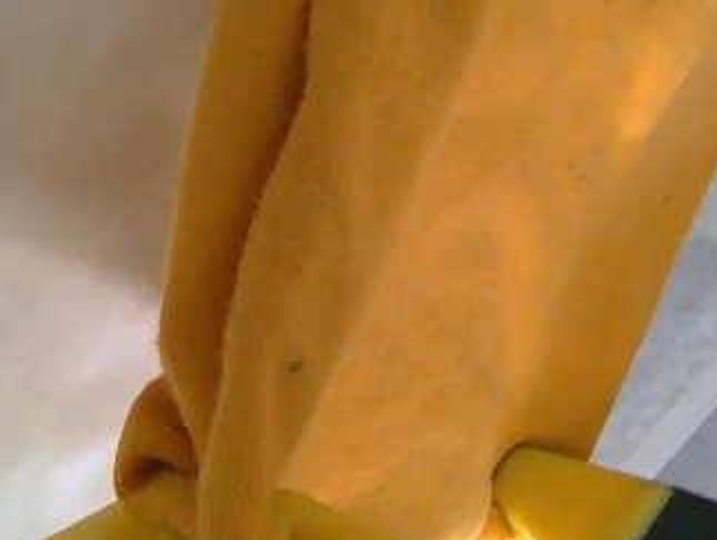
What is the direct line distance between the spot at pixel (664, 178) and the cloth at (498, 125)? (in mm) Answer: 72
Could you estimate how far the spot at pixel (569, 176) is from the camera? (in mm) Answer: 180
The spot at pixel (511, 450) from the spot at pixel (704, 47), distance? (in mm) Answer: 107
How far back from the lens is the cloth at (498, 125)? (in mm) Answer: 154
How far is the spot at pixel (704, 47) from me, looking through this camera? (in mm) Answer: 190
